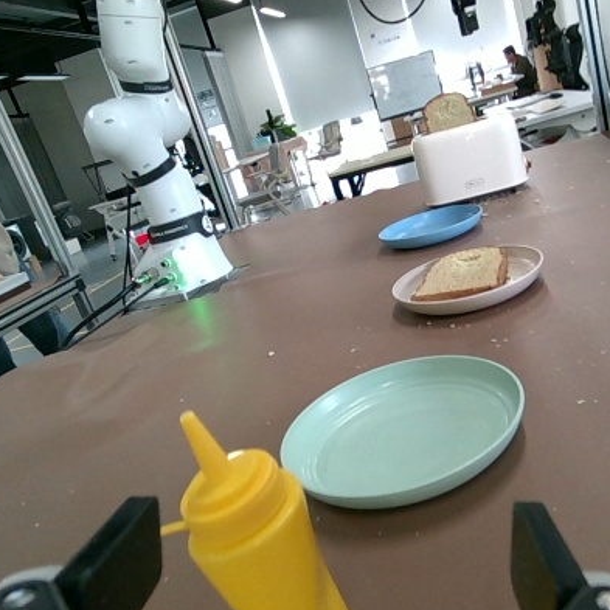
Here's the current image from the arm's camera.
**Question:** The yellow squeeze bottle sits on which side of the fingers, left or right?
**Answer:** left

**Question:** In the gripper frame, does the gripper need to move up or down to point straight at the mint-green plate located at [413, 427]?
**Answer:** down

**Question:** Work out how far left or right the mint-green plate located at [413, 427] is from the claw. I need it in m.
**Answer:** 0.041 to the right

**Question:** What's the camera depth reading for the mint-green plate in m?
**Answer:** 0.499

